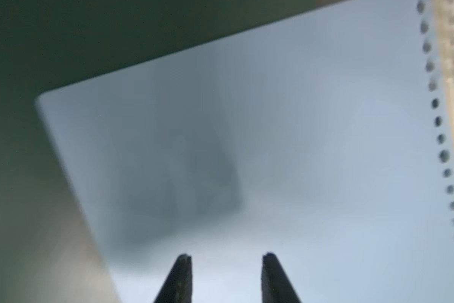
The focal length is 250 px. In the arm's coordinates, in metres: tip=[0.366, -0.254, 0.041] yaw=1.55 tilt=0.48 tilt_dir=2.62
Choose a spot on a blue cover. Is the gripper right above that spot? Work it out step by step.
Blue cover: at (300, 142)
Going straight down, the gripper lands at: (216, 236)
Gap right in the picture ≈ 0.039 m
Gap up in the picture ≈ 0.038 m
Picture right, in the arm's axes = (cos(yaw), sin(yaw)) = (cos(1.55), sin(1.55)) = (0.021, 1.000)
Picture up, in the arm's axes = (-sin(yaw), cos(yaw)) = (-1.000, 0.021)
Move = gap right × picture right + gap up × picture up = 0.039 × (0.021, 1.000) + 0.038 × (-1.000, 0.021) = (-0.037, 0.040) m
Target = tip + move = (0.366, -0.254) + (-0.037, 0.040) = (0.329, -0.214) m
Distance to move = √((-0.037)² + 0.040²) = 0.054 m
Lined up (within 0.02 m)? 0.054 ≥ 0.02, so no
